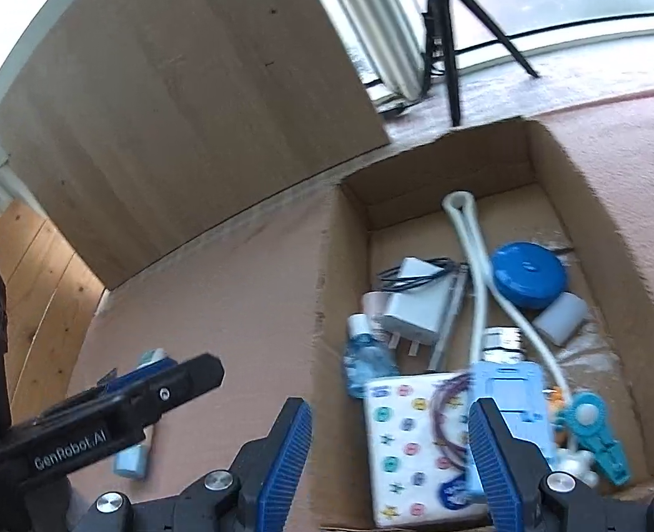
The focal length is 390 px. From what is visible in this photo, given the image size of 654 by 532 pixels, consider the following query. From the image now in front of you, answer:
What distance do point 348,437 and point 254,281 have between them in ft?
0.76

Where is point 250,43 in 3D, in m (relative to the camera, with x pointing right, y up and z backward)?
(-0.097, 0.255, -0.385)

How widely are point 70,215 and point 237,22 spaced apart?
16.35 inches

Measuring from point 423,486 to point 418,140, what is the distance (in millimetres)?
369

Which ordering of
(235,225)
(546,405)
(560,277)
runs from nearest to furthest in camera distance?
(546,405), (560,277), (235,225)

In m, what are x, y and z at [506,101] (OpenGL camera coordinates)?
(0.203, 0.202, -0.392)

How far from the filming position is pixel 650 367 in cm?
12.4

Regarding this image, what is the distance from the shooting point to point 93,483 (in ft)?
1.13

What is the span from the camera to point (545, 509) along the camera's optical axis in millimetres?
59

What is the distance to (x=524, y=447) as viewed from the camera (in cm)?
7.8

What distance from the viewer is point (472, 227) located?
262mm

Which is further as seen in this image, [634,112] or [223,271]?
[223,271]

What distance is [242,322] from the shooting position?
36.5 cm

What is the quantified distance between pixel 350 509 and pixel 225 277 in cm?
31.1

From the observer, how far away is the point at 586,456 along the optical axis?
115mm

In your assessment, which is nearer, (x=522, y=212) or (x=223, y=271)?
(x=522, y=212)

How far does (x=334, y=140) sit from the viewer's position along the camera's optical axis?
17.67 inches

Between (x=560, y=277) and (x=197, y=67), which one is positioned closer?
(x=560, y=277)

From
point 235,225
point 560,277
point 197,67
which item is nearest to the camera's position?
point 560,277

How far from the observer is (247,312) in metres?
0.37

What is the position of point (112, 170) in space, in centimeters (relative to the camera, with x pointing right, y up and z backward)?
(-32.2, 14.5, -49.6)

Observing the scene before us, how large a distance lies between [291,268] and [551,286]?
0.24m

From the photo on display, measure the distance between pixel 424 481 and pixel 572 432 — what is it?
7.3 cm
